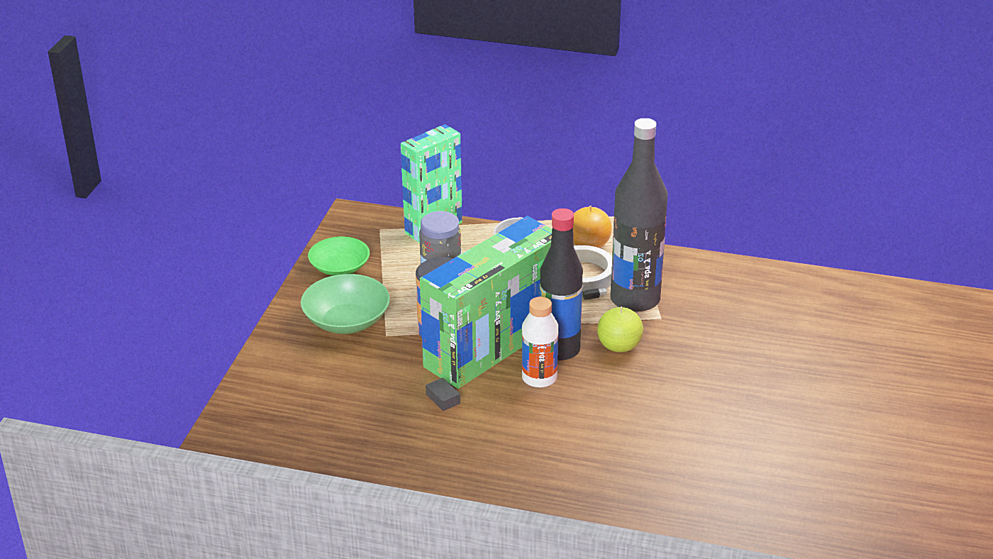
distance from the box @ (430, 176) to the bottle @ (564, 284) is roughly 37 cm
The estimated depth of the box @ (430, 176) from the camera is 244 cm.
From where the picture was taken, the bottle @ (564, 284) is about 217 cm away.
